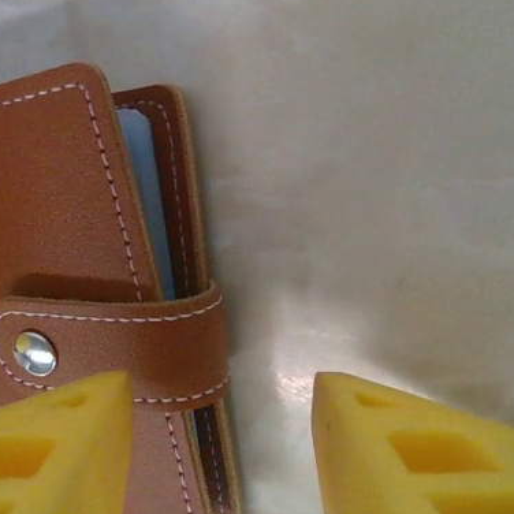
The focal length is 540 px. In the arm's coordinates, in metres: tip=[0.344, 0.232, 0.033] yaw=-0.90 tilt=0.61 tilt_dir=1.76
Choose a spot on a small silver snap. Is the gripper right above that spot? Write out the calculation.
Small silver snap: at (33, 350)
Where the gripper would land: (250, 375)
Offset right in the image ≈ -0.037 m
Offset up in the image ≈ 0.004 m
Image right, in the arm's axes = (cos(yaw), sin(yaw)) = (cos(-0.90), sin(-0.90)) = (0.622, -0.783)
Image up, in the arm's axes = (-sin(yaw), cos(yaw)) = (0.783, 0.622)
Move = offset right × image right + offset up × image up = -0.037 × (0.622, -0.783) + 0.004 × (0.783, 0.622) = (-0.020, 0.031) m
New position = tip + move = (0.344, 0.232) + (-0.020, 0.031) = (0.324, 0.263) m
Length of the move = √((-0.020)² + 0.031²) = 0.037 m
Lined up (within 0.02 m)? 0.037 ≥ 0.02, so no
